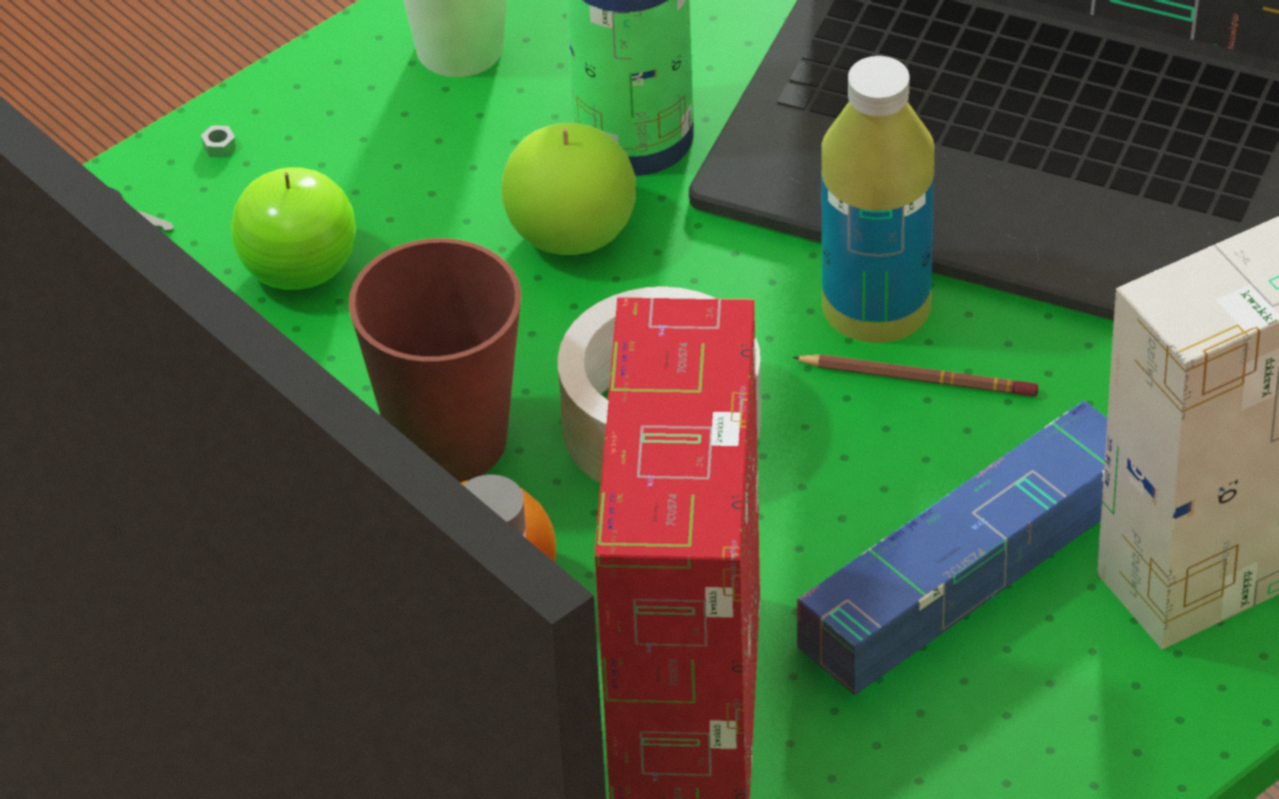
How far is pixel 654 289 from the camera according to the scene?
7.452 ft

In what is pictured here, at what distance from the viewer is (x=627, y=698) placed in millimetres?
2001

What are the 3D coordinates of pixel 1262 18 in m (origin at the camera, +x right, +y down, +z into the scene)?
(0.338, -0.207, 2.403)

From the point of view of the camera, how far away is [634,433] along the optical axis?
198.0cm

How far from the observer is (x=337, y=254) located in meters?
2.319

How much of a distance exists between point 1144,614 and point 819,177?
1.131ft

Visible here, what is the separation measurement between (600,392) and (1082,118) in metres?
0.320

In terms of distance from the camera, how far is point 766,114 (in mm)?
2411

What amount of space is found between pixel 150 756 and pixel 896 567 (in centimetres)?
38.3

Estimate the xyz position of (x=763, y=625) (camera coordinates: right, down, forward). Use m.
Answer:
(0.061, 0.111, 2.178)

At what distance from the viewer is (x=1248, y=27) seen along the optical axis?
2410 mm

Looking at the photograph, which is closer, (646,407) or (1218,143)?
(646,407)

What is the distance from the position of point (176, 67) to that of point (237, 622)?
6.004 ft

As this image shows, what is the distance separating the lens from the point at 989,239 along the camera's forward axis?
2.339 meters

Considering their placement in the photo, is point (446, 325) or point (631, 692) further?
point (446, 325)

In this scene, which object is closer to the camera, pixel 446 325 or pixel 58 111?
pixel 446 325

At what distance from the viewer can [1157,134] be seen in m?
2.389
